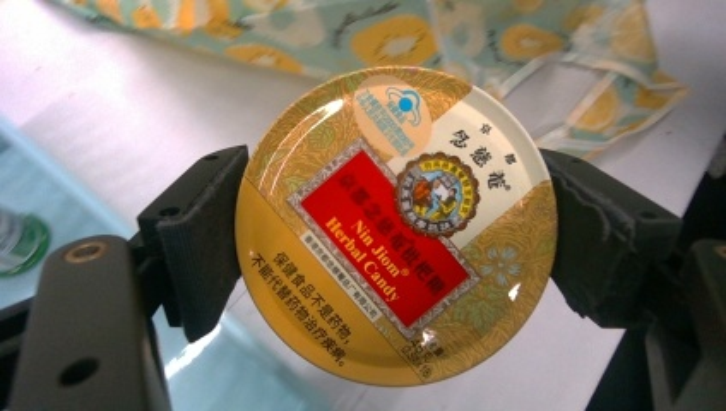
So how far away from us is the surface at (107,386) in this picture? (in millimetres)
Its depth is about 42 mm.
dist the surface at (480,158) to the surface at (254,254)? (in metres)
About 0.049 m.
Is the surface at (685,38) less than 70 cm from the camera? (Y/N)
Y
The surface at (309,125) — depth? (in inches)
Depth: 2.9 in.
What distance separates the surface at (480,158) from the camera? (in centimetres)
Somewhere near 7.3 cm.
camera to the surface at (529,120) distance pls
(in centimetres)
Around 27.9 cm.
